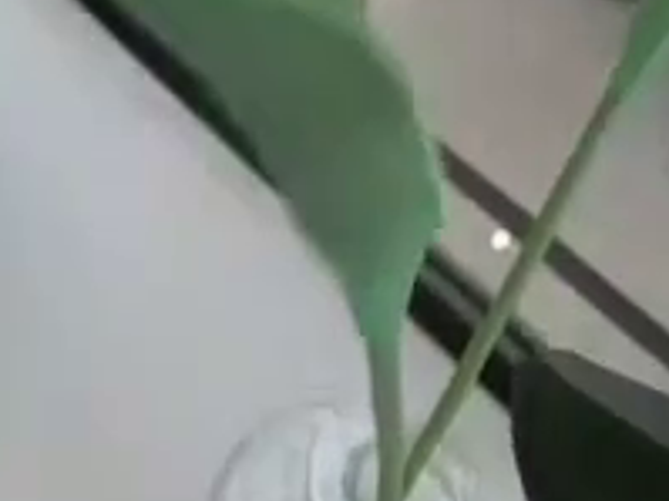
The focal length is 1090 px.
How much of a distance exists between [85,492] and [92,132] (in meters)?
0.152

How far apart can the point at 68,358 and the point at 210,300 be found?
5.9cm

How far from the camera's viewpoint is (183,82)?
1.435 ft

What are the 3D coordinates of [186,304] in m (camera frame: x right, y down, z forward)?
(-0.052, 0.019, 0.375)

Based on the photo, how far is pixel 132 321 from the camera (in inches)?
14.26

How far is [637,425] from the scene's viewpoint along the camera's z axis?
9.5cm

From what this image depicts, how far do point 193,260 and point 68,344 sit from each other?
0.062 meters

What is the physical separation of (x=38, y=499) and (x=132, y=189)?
133 mm

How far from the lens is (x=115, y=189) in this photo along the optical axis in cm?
39.7

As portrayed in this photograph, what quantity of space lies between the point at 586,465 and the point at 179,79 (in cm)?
35.9

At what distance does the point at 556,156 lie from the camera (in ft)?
6.473

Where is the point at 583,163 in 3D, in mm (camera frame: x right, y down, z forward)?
(46, -17, 222)

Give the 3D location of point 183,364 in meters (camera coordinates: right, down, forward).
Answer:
(-0.051, 0.038, 0.359)

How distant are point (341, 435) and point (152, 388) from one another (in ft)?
0.327

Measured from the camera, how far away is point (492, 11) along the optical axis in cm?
220.8

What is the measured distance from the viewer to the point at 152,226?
1.287 feet

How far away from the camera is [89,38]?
44.5 cm

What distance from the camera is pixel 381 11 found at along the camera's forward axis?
2.077m
